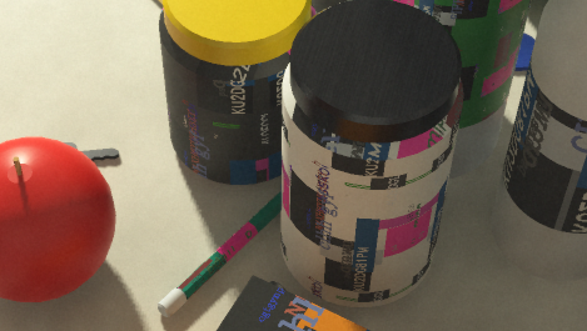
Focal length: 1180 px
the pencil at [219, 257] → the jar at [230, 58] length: 10.0 centimeters.
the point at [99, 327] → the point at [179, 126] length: 10.3 centimeters.
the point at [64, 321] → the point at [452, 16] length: 22.3 centimeters.
